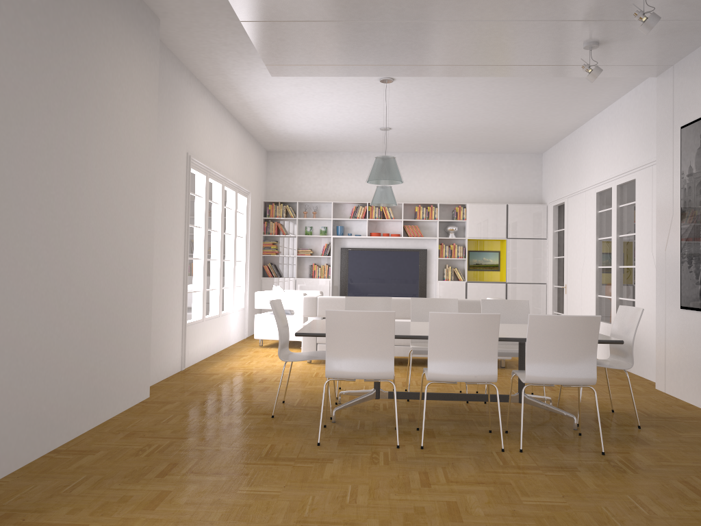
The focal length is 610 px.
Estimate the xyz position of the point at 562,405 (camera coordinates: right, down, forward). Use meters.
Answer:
(1.92, 1.41, 5.51)

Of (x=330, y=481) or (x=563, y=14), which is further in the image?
(x=563, y=14)

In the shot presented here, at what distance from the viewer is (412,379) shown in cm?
668

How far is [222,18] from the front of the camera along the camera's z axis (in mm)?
5627

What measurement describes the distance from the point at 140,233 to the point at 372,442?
106 inches

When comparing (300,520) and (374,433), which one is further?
(374,433)

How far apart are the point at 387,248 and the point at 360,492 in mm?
8525

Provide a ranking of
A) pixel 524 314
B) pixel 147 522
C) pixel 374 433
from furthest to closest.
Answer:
pixel 524 314 > pixel 374 433 > pixel 147 522

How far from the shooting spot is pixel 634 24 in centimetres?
515

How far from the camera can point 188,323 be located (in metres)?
7.25

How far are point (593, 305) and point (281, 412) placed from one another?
5585 mm

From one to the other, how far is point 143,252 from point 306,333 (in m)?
1.82

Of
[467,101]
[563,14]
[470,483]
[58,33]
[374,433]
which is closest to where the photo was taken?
[470,483]

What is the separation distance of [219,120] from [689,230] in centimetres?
594

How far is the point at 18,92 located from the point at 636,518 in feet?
13.2

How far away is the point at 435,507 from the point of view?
3.08 metres

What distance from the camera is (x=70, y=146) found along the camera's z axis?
4084 mm

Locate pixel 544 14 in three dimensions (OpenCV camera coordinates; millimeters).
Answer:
(1596, -1936, 4991)

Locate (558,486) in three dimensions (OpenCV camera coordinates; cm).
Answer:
(118, 133, 342)

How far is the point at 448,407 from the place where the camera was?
537 cm

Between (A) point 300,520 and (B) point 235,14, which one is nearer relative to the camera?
(A) point 300,520

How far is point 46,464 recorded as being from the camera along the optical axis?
3.64 metres

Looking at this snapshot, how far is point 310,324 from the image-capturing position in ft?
17.0
